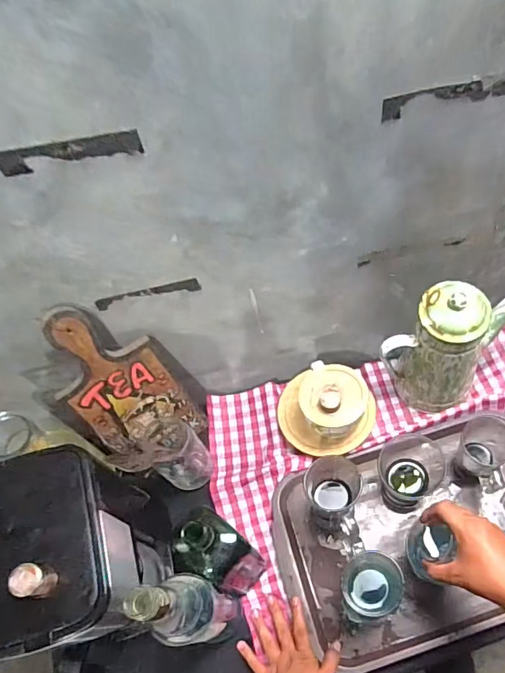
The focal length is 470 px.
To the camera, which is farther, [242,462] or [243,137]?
[242,462]

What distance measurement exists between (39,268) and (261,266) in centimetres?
24.1

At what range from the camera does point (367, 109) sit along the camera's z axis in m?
0.492

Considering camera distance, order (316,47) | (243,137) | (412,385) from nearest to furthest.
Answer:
(316,47)
(243,137)
(412,385)

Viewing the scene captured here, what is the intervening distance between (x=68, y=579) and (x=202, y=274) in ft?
1.222

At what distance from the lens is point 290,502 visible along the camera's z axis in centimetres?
69.7

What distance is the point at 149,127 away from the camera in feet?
1.581

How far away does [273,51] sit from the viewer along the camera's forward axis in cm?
45.0

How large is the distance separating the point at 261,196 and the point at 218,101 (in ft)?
0.336

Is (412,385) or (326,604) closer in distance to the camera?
(326,604)

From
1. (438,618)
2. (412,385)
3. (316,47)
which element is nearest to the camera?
(316,47)

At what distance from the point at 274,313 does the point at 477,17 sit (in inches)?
15.21

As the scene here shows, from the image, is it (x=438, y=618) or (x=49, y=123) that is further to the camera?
(x=438, y=618)

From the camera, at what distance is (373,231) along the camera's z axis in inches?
23.94

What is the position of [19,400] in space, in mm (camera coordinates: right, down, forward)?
(-335, 111, 769)

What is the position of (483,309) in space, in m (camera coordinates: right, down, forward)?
(0.311, -0.032, 0.609)

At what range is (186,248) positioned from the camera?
1.936ft

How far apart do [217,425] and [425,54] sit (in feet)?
1.860

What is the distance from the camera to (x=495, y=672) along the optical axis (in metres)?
1.009

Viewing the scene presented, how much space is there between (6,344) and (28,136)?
0.295 m

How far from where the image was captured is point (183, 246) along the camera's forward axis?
1.929 feet

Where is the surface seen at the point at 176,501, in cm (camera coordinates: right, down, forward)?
(-11.5, 26.5, 72.8)

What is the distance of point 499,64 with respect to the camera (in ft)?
1.548
